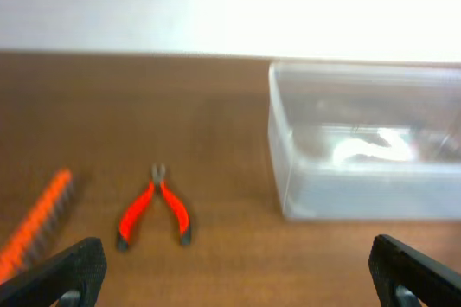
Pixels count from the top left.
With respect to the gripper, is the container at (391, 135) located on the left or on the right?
Right.
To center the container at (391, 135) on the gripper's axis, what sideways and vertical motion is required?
Aligning the claw with the container at (391, 135) in the gripper's frame takes 23.0 cm to the right and 9.2 cm down.
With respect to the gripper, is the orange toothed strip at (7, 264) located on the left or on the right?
Left.
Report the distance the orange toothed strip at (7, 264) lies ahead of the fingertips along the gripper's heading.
9.3 cm or so.
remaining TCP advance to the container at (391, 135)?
Approx. 32.2 cm.
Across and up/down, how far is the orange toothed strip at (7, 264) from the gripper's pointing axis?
The gripper should go 19.0 cm to the left and 11.1 cm down.
